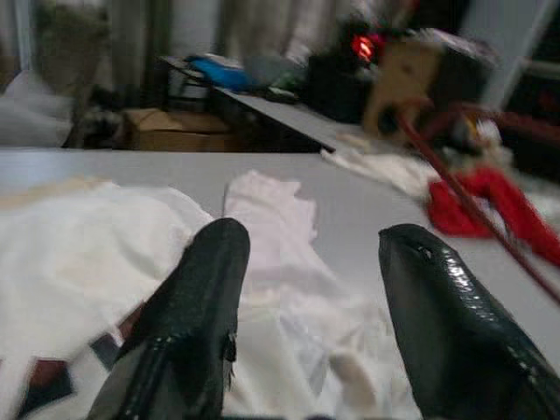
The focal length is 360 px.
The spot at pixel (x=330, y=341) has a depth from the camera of 32.3 centimetres.
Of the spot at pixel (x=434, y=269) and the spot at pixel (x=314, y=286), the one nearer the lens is the spot at pixel (x=434, y=269).
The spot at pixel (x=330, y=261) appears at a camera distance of 45.7 centimetres.
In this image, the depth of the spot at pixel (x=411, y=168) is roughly 88.0 centimetres.
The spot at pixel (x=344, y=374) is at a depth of 28.4 centimetres.
